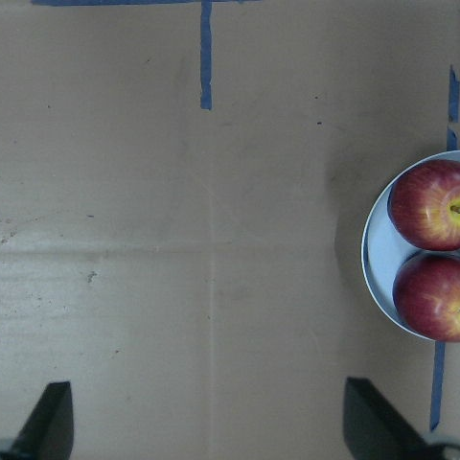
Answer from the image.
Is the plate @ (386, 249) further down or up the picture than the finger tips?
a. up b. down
a.
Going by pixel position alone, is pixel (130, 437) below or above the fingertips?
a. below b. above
a.
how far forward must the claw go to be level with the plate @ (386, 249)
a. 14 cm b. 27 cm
b.
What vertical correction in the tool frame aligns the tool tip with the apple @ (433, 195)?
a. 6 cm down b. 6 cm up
b.
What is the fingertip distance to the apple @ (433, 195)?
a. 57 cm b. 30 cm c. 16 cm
b.
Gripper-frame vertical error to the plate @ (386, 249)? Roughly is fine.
1 cm up.
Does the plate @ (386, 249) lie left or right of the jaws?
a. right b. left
a.
